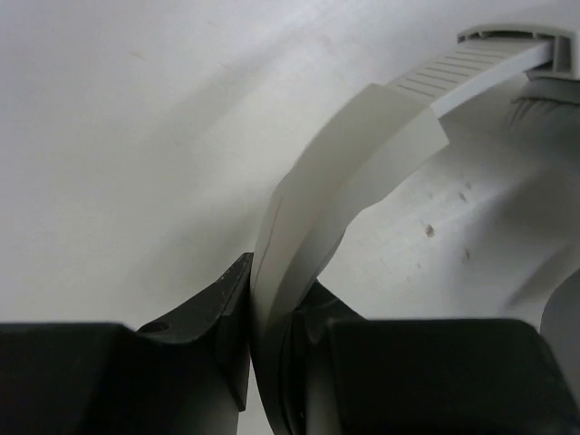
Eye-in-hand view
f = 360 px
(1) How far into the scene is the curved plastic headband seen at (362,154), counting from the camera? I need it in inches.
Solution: The curved plastic headband seen at (362,154) sits about 3.3in away.
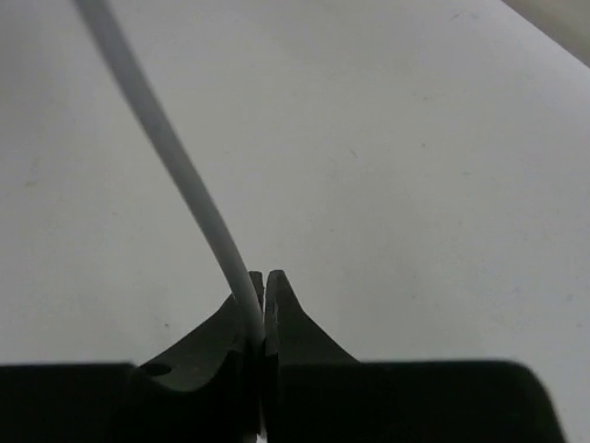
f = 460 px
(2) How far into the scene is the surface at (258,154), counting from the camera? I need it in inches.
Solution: The surface at (258,154) sits about 16.3in away.
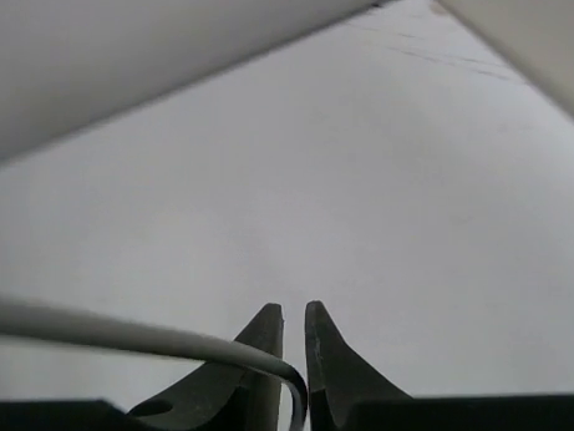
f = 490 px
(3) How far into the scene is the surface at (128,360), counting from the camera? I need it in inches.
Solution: The surface at (128,360) sits about 18.8in away.
